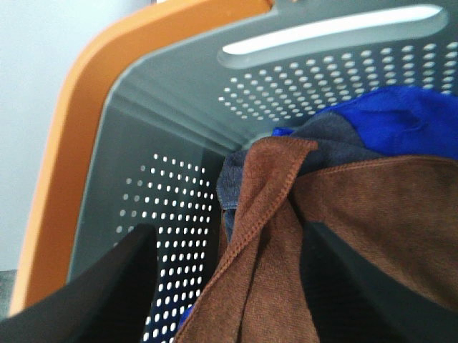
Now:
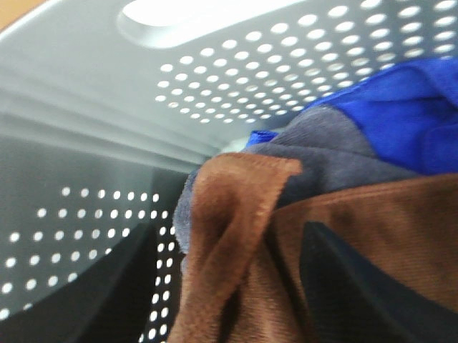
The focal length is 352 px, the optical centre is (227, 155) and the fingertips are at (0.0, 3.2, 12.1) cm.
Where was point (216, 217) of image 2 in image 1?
[260, 175]
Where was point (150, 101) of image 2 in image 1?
[214, 101]
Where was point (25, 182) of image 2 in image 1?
[136, 147]
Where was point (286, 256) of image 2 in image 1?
[301, 205]
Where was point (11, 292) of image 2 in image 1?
[124, 216]
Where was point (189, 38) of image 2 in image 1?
[255, 63]
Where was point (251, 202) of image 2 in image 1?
[286, 164]
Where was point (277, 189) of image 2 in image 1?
[303, 157]
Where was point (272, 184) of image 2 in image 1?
[300, 154]
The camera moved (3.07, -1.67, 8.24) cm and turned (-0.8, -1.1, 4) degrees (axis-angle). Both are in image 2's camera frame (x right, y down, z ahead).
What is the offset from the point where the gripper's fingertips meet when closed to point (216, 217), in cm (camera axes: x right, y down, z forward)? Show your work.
Same point in image 1: (260, 175)
Lens distortion: small
Corrected for the turn = (260, 175) rotated by (0.8, 1.1, -4) degrees = (268, 168)
Shift in x = 268 − 216 = 52 px
Pixels from centre = 268 − 227 = 41 px
Depth = (focal length × move right − pixels from centre × move ahead) ÷ shift = (352 × 3.07 − 41 × 8.24) ÷ 52 = (1080.64 − 337.84) ÷ 52 = 742.8 ÷ 52 = 14.3 cm
Right of the camera = (x − centre x) × depth ÷ focal length = (216 − 227) × 14.3 ÷ 352 = -0.4 cm
Down from the camera = (y − centre y) × depth ÷ focal length = (217 − 155) × 14.3 ÷ 352 = 2.5 cm
Offset = (right, down, depth) − fingertips = (-0.4, 2.5, 14.3) − (0.0, 3.2, 12.1) = (-0.4, -0.7, 2.2) cm
Is that point where the fingertips would close? no
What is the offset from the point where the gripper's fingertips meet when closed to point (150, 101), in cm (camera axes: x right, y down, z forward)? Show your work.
Same point in image 1: (214, 101)
Lens distortion: small
Corrected for the turn = (214, 101) rotated by (0.8, 1.1, -4) degrees = (217, 97)
Shift in x = 217 − 150 = 67 px
Pixels from centre = 217 − 227 = -10 px
Depth = (focal length × move right − pixels from centre × move ahead) ÷ shift = (352 × 3.07 − (-10) × 8.24) ÷ 67 = (1080.64 − (-82.4)) ÷ 67 = 1163.04 ÷ 67 = 17.4 cm
Right of the camera = (x − centre x) × depth ÷ focal length = (150 − 227) × 17.4 ÷ 352 = -3.8 cm
Down from the camera = (y − centre y) × depth ÷ focal length = (101 − 155) × 17.4 ÷ 352 = -2.7 cm
Offset = (right, down, depth) − fingertips = (-3.8, -2.7, 17.4) − (0.0, 3.2, 12.1) = (-3.8, -5.9, 5.3) cm
Is that point where the fingertips would close? no
